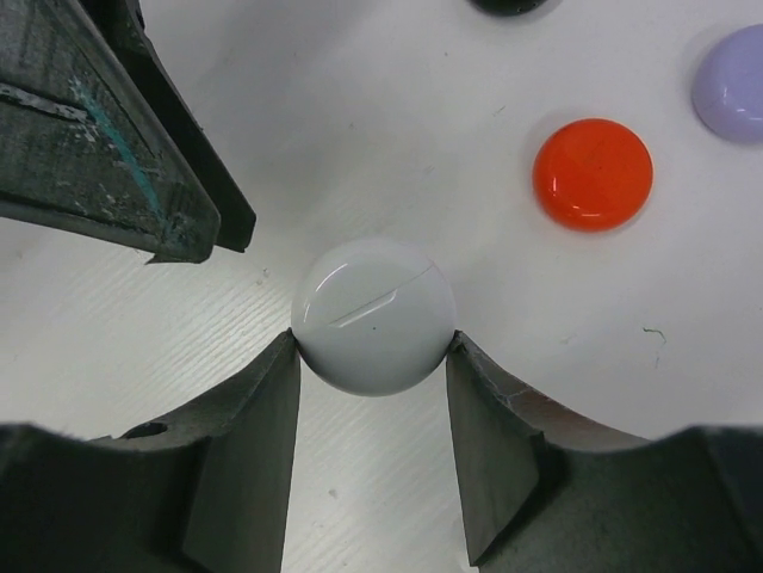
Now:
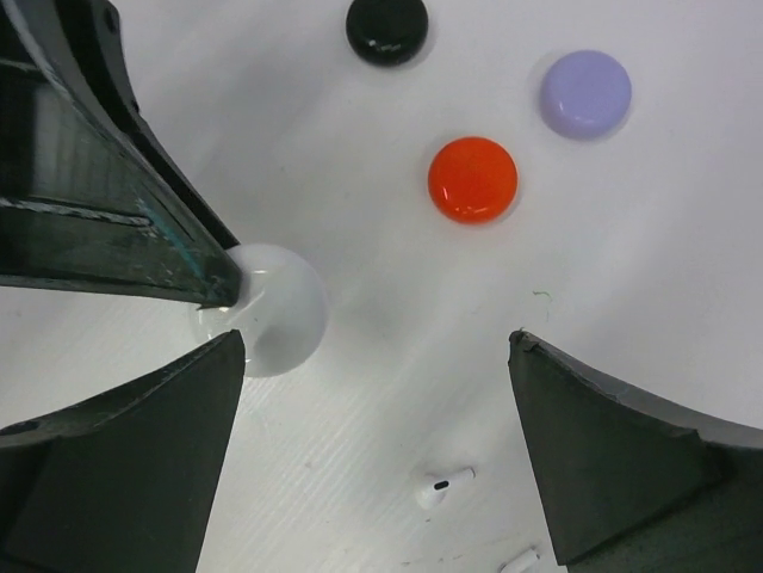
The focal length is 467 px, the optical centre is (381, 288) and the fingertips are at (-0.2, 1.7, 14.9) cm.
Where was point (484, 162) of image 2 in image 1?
[611, 155]
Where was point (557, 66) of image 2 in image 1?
[729, 41]
